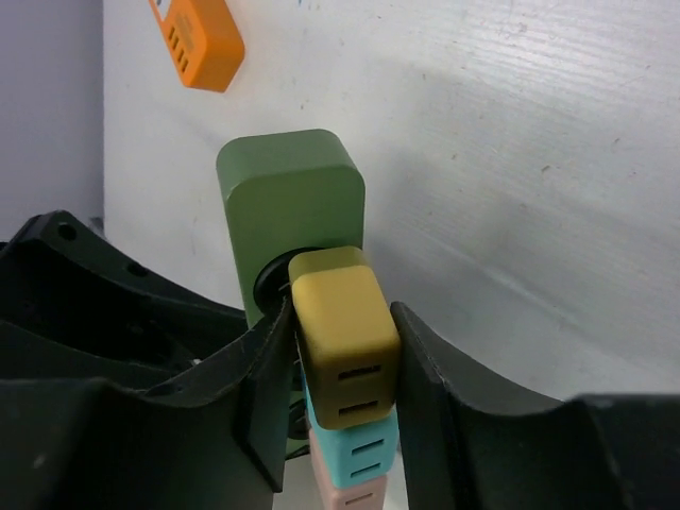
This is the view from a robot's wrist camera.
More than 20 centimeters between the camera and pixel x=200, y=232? yes
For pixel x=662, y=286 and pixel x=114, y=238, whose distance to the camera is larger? pixel x=114, y=238
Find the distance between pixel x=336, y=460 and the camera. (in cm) 14.9
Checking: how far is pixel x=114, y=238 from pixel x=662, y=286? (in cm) 61.9
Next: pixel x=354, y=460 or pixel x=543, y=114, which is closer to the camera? pixel x=354, y=460
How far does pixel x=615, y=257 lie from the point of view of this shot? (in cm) 16.3
